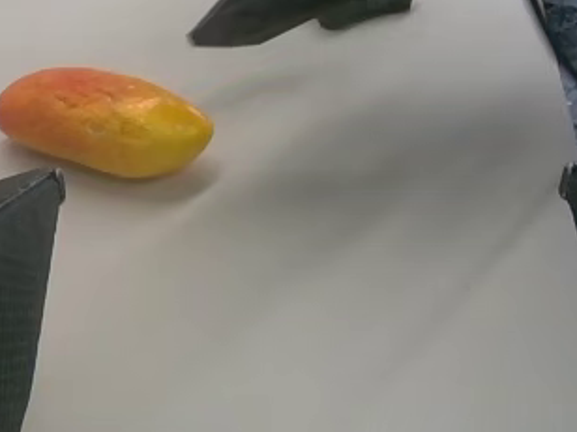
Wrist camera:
28 mm: is the mango at (x=111, y=124) wider than that?
Answer:
yes
please estimate depth for the mango at (x=111, y=124)
Answer:
about 349 mm
longest dimension the mango at (x=111, y=124)
Answer:
about 105 mm
